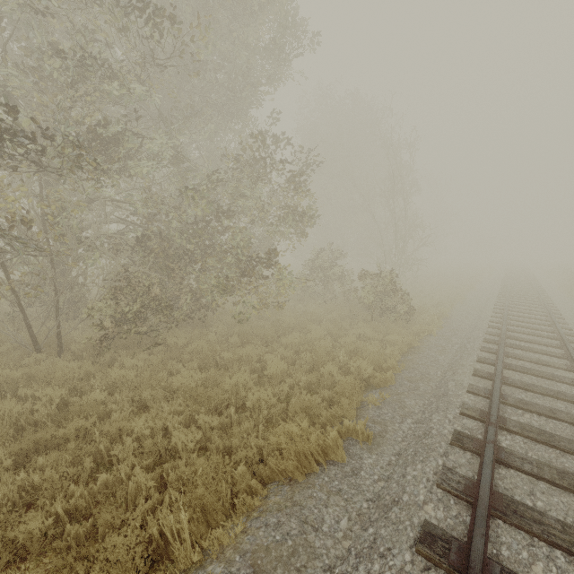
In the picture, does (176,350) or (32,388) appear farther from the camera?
(176,350)

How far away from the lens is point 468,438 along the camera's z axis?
4484 millimetres

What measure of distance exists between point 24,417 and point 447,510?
6.80 metres

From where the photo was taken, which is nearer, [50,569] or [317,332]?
[50,569]

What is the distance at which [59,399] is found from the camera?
5488 mm

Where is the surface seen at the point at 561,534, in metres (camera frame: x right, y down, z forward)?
(2.92, 2.62, 3.05)

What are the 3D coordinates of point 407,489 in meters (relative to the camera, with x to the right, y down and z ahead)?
(1.52, 2.55, 3.62)

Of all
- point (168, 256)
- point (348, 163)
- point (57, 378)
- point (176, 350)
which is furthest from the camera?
point (348, 163)

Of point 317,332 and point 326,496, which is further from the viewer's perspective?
point 317,332

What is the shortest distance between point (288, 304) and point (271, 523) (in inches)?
449

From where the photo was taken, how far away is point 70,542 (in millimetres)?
3361

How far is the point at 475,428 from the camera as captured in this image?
15.8ft

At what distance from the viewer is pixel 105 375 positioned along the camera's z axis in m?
7.05

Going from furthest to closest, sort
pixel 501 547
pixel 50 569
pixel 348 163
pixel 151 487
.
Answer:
pixel 348 163 > pixel 151 487 > pixel 50 569 > pixel 501 547

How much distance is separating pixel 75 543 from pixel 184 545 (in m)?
1.46

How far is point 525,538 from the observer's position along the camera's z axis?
120 inches

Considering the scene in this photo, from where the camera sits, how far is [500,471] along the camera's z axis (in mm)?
3924

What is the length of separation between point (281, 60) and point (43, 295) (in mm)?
12370

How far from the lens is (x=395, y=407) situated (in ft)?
18.3

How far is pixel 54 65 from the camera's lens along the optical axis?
19.7 feet

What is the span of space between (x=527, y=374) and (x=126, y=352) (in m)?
10.4

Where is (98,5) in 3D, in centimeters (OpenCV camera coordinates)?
(-393, -585, 597)
